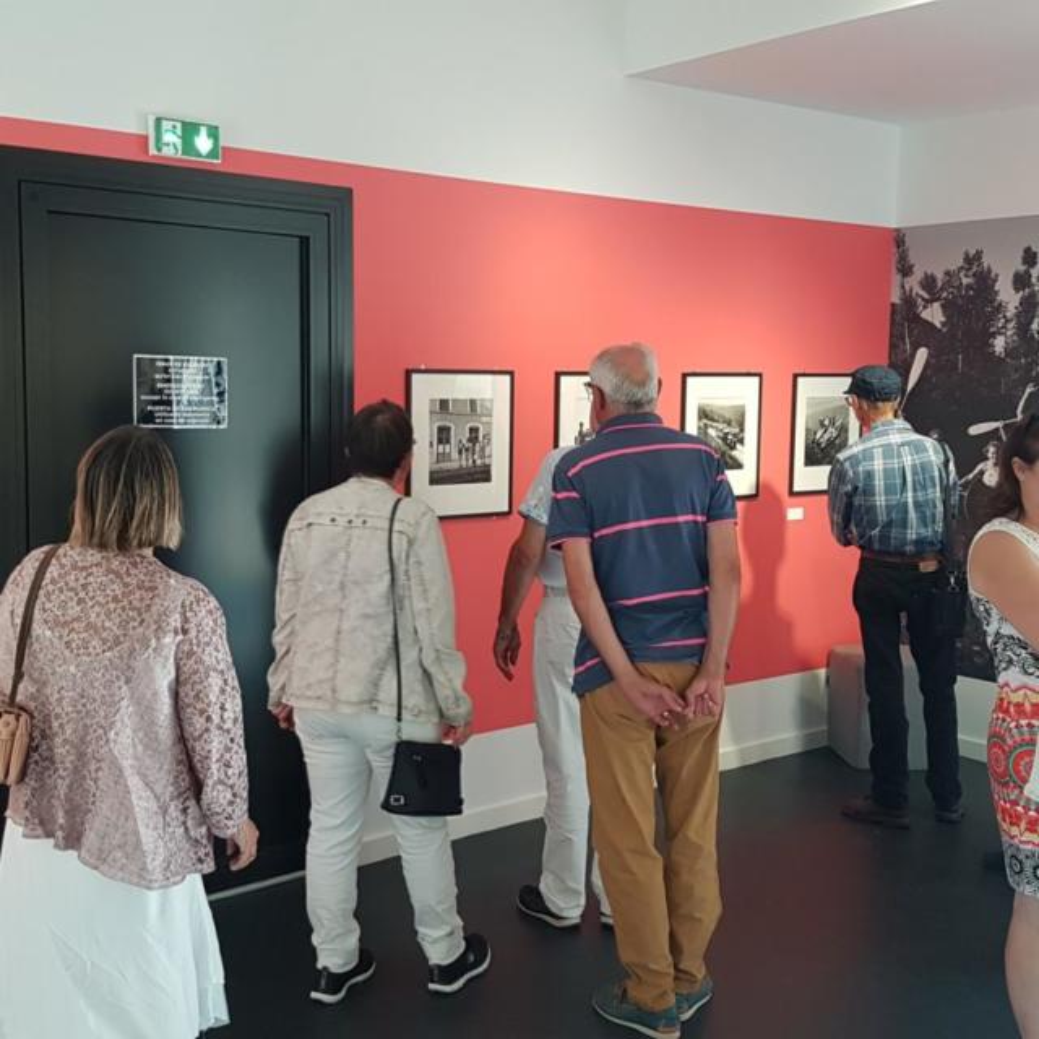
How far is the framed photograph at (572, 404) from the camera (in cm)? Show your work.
Edge pixels: (572, 371), (572, 446)
True size ~ 30.6 cm
Size in the image = 446 - 371 = 75 px
Focal length ~ 1250 px
Distance from the camera = focal length * true size / size in the image = 1250 * 30.6 / 75 = 510.0 cm
